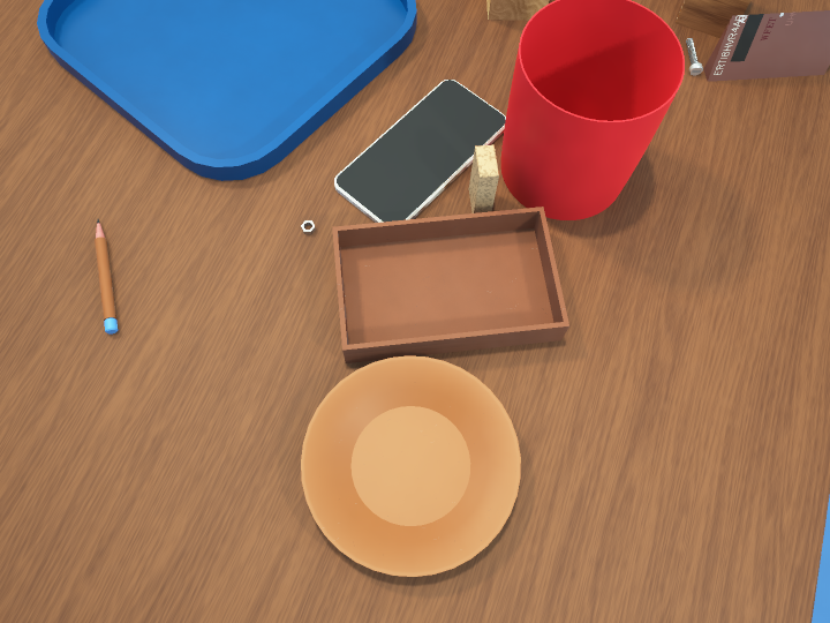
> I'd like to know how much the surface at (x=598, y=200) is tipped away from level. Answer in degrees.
87°
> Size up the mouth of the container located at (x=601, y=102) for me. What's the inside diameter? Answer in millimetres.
110 millimetres
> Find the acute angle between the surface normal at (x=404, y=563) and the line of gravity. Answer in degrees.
27°
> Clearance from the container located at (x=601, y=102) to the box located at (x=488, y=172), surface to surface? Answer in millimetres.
14 millimetres
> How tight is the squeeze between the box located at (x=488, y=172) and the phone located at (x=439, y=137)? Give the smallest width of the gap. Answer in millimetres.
14 millimetres
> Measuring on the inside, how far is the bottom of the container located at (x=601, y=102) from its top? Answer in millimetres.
124 millimetres
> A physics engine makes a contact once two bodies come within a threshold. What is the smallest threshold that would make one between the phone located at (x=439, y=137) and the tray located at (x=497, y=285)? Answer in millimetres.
5 millimetres
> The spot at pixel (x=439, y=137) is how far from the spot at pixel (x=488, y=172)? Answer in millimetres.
93 millimetres
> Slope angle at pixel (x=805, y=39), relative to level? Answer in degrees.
77°
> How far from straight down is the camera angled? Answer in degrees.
23°
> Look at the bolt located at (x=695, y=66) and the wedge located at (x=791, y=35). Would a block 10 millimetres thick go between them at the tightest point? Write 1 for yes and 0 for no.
0
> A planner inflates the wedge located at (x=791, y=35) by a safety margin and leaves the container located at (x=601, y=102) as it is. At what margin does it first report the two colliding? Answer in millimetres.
113 millimetres
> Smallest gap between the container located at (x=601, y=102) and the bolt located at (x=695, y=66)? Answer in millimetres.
104 millimetres
